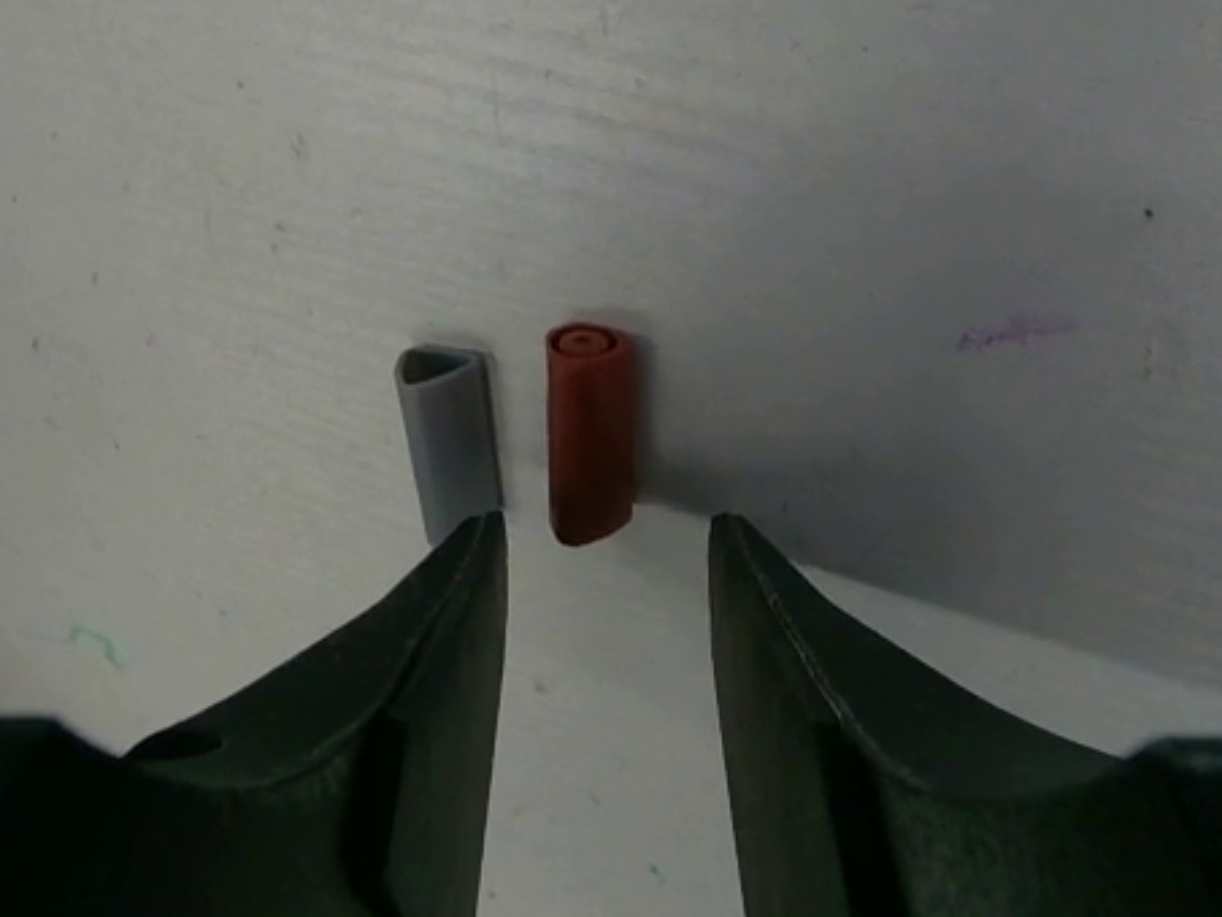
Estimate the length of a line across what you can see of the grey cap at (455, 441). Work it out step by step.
Physical size ≈ 1.4 cm
Edges: (408, 447), (497, 437)
Apparent size = √((497 - 408)² + (447 - 437)²) = 90 px
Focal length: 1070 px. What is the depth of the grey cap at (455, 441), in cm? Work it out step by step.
Depth = focal length × physical size / apparent size = 1070 × 1.4 / 90 = 16.6 cm
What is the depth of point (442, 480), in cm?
16.0
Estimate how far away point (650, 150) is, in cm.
13.2
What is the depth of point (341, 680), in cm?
8.6
